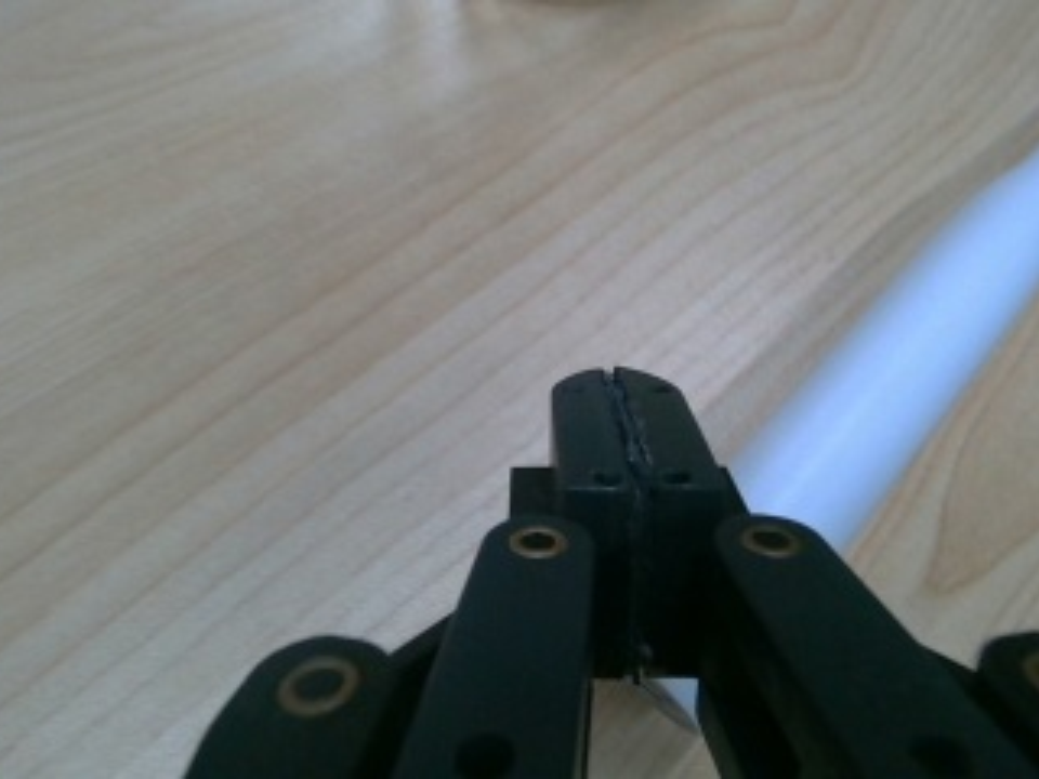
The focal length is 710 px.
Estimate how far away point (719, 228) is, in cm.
17.1
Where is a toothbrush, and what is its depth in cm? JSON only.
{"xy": [819, 465], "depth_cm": 12.6}
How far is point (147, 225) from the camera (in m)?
0.17
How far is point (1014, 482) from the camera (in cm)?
14.8
